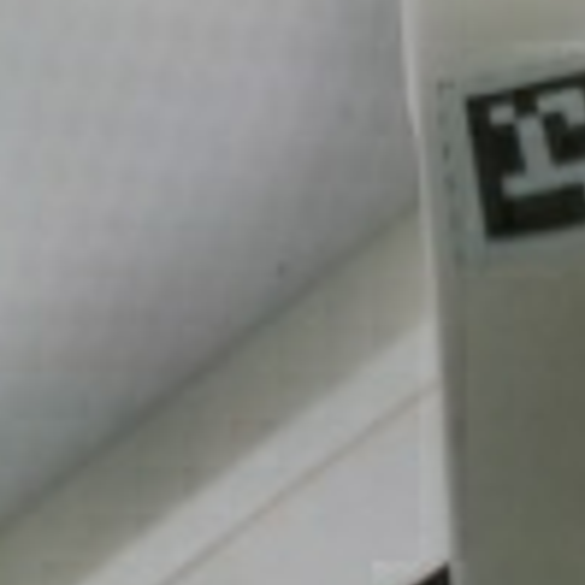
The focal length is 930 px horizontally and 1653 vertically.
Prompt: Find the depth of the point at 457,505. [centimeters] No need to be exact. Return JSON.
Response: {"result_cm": 7}

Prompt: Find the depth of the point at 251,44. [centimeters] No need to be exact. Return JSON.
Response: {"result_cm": 17}

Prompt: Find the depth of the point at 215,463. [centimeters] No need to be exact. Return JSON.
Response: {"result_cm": 18}

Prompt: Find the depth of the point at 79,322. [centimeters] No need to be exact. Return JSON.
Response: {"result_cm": 19}

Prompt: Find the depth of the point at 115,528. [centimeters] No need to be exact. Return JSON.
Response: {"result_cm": 18}

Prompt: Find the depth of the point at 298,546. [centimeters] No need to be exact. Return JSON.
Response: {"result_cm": 17}

